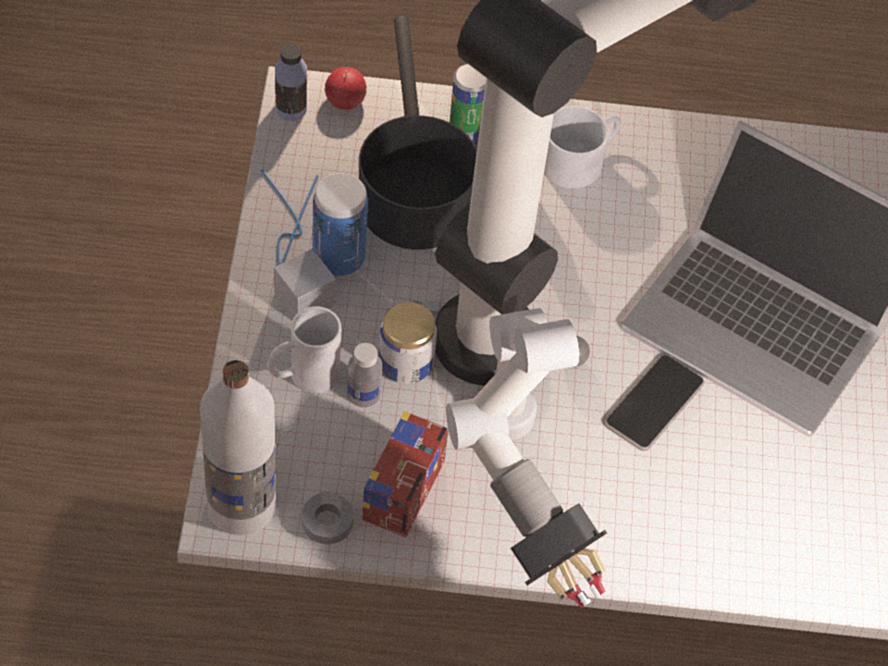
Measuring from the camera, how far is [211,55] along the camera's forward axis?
3932 mm

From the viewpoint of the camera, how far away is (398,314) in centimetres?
268.2

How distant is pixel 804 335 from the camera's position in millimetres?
2806

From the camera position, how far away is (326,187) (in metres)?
2.735

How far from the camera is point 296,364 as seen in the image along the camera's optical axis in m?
2.683

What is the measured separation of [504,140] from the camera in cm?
237.3

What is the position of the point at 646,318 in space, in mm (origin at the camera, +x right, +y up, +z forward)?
(278, 20, 2807)

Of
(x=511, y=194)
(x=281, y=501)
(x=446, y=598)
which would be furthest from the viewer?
(x=446, y=598)

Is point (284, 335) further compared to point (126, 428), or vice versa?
point (126, 428)

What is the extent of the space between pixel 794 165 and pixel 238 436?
2.909ft

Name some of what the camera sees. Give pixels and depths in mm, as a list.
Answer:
- block (304, 283): 2745 mm

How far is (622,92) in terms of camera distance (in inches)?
155.24

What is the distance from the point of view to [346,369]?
274.3 cm

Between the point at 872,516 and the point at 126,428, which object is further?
the point at 126,428

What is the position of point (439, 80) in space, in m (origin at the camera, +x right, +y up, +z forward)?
(-0.008, 0.488, 3.932)

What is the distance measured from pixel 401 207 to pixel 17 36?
143.2 cm

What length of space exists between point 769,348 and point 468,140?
1.671 ft

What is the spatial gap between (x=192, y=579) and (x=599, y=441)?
0.884m
